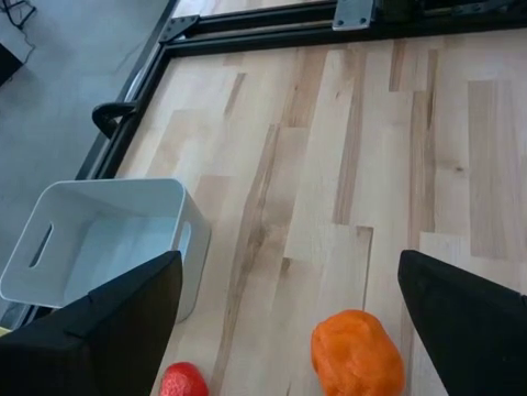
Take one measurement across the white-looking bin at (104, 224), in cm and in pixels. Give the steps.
Actual size ≈ 21.1 cm
Edges: (22, 234), (205, 253)
Size in the image = √((205 - 22)² + (253 - 234)²) = 184 px
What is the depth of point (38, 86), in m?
2.474
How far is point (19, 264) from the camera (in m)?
0.383
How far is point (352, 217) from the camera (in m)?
0.373
